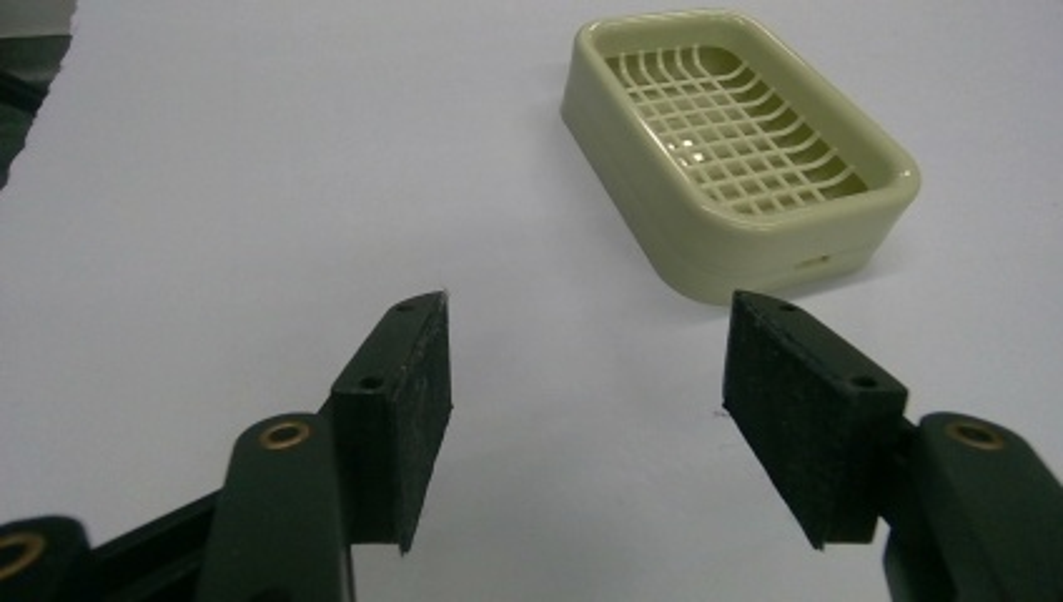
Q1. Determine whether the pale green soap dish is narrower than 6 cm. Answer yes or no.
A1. No

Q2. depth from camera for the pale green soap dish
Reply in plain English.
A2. The distance between the lens and the pale green soap dish is 19.0 cm.

